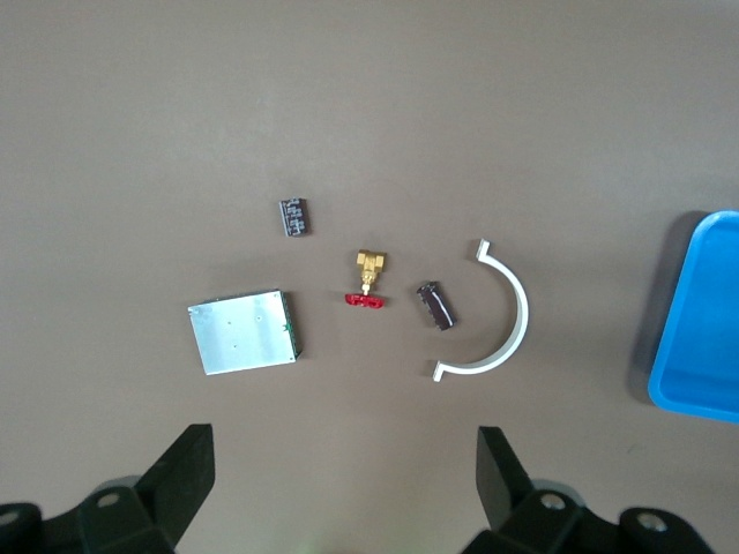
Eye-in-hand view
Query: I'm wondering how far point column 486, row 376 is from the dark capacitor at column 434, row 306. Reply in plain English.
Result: Approximately 0.132 m.
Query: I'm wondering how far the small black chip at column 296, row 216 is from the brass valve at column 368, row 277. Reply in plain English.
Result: Approximately 0.123 m.
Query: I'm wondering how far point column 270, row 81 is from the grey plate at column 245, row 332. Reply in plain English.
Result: Approximately 0.328 m.
